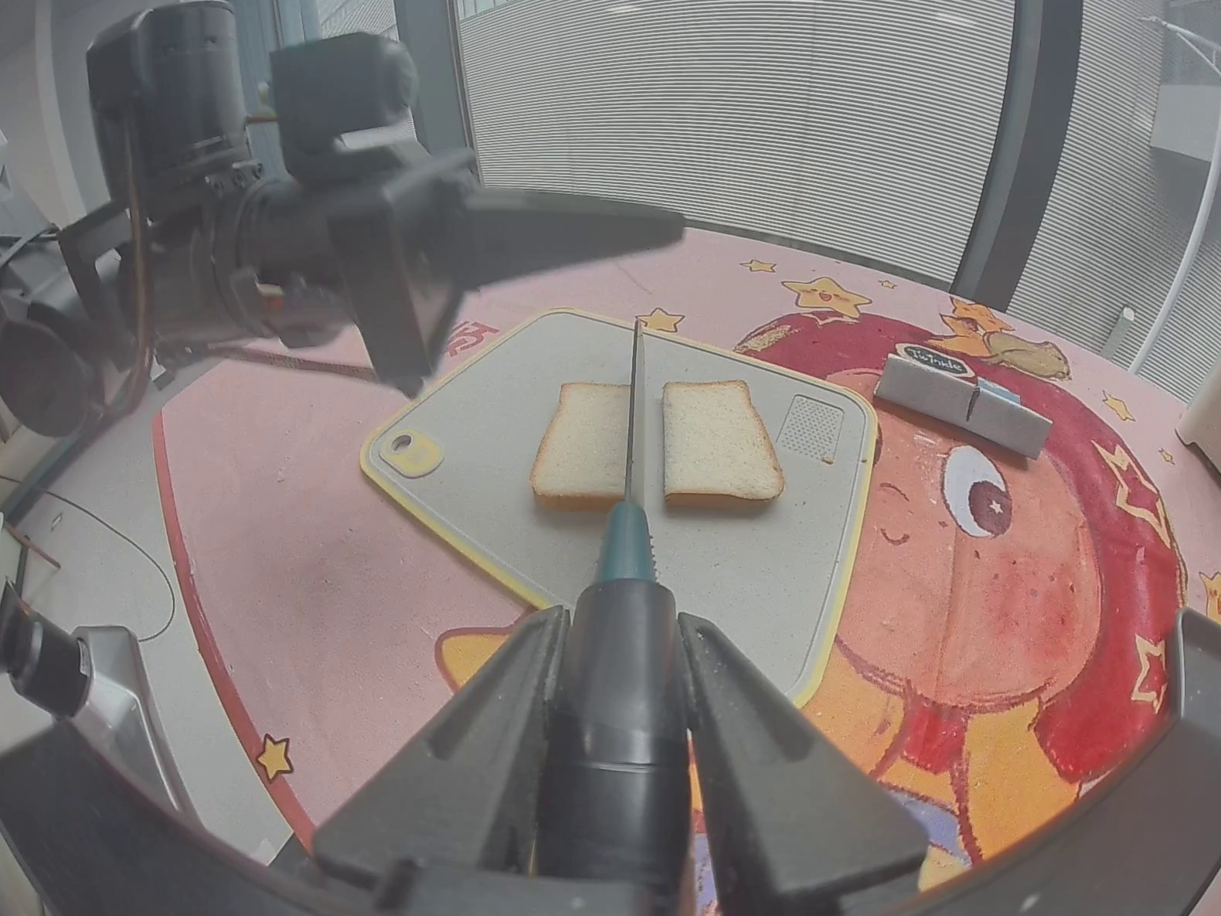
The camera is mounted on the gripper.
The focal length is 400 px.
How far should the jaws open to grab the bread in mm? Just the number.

55

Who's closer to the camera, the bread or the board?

board

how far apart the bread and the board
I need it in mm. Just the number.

70

